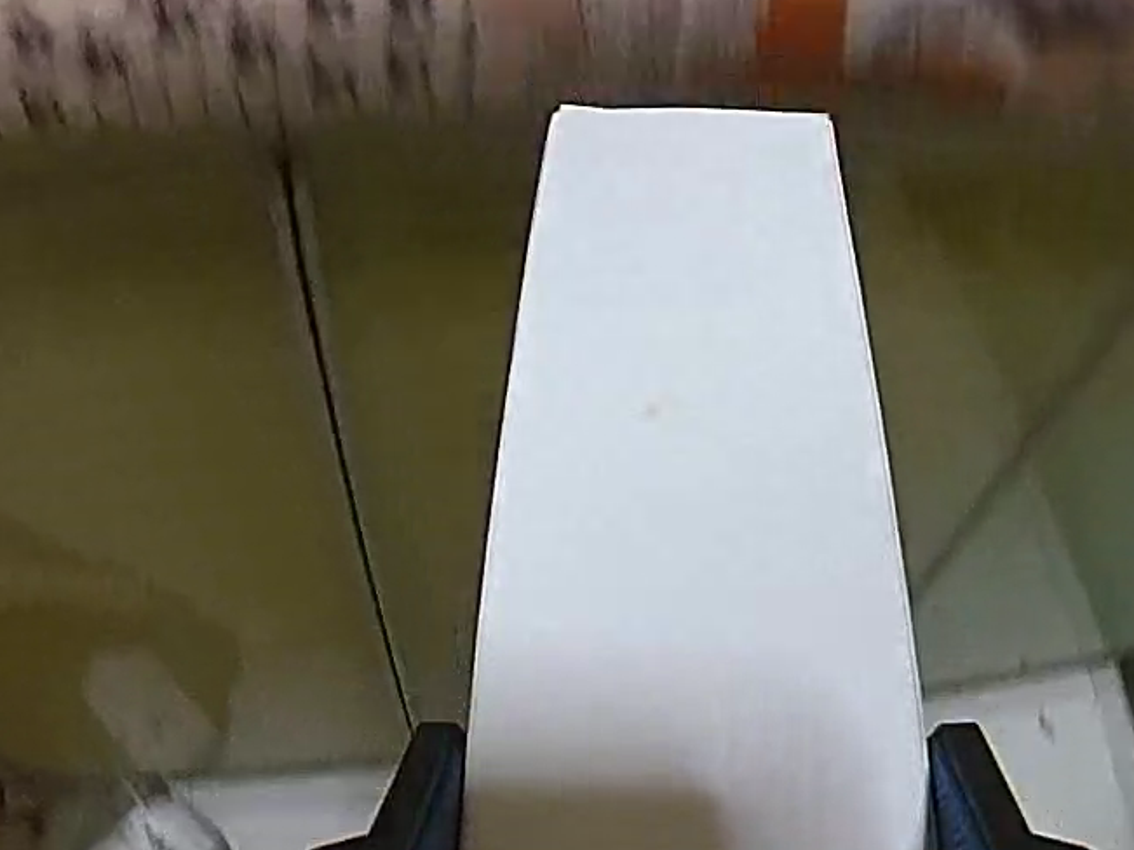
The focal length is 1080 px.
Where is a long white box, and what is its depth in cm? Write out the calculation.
Position in the image: (694, 582)
Edges: (476, 622), (910, 614)
Size in pixels = sqrt((910 - 476)^2 + (622 - 614)^2) = 434 px
Real size: about 5.0 cm
Depth = focal length * real size / size in pixels = 1080 * 5.0 / 434 = 12.4 cm
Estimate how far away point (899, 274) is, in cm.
38.5
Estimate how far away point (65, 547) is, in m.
0.449
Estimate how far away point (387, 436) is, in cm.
42.2
